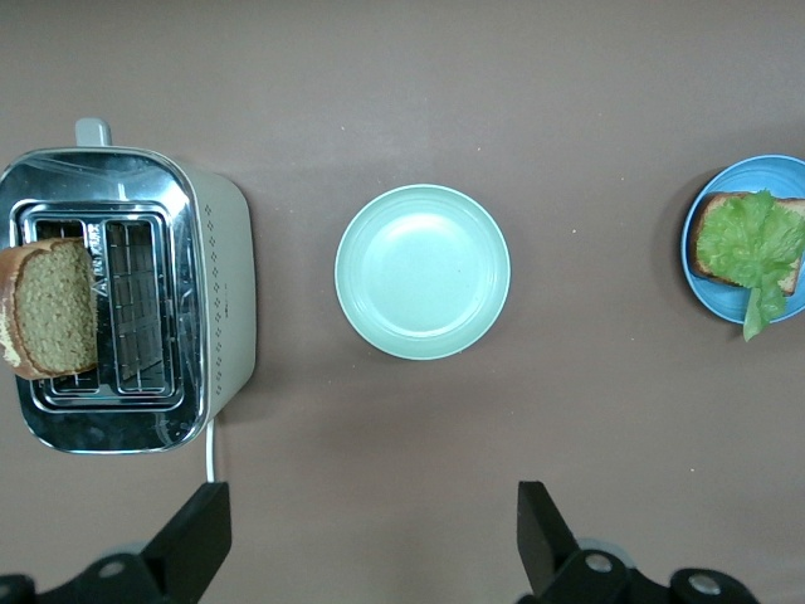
[request] Would the left arm have the shorter reach to the toaster, if arms stood at the photo's left and right edges? Format: JSON
[reply] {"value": "yes"}
[request] Left or right: which direction should I push the toaster to close its gap with the photo's centre line? Format: JSON
[reply] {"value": "right"}
